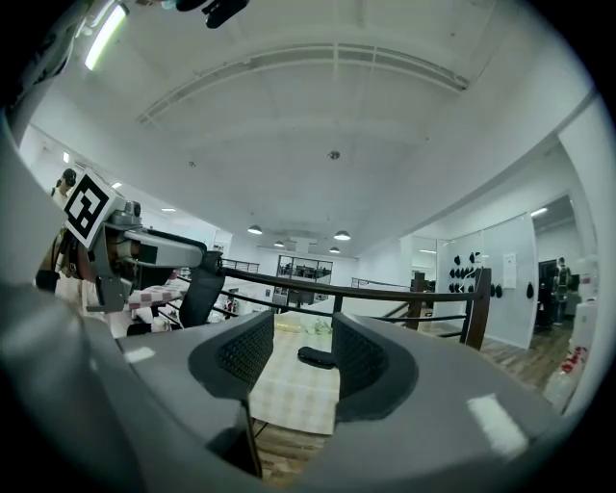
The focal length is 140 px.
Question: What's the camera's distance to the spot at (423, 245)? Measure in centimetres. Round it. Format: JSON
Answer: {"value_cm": 355}

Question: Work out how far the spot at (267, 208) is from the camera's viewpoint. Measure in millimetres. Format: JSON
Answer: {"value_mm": 4894}

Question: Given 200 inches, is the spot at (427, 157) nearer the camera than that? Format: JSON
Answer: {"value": true}

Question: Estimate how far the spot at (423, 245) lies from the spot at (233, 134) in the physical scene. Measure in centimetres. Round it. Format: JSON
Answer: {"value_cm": 549}

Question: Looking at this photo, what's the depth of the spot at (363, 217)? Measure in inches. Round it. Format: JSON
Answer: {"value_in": 192}

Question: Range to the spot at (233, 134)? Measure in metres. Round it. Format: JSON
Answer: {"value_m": 2.32}

